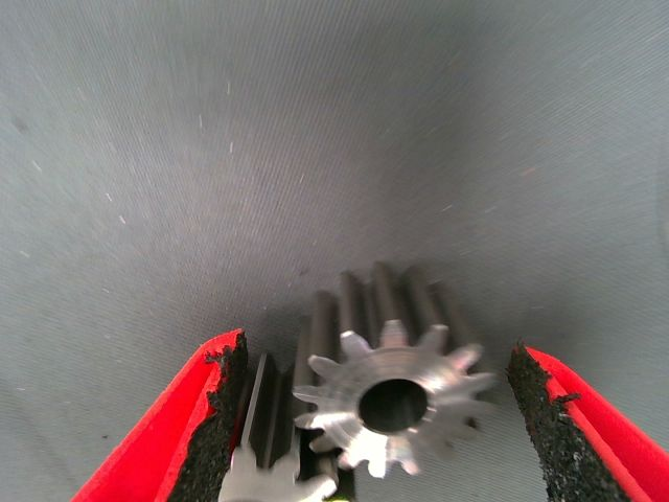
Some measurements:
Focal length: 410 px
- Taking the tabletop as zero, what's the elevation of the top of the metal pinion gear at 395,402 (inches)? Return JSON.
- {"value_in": 1.1}
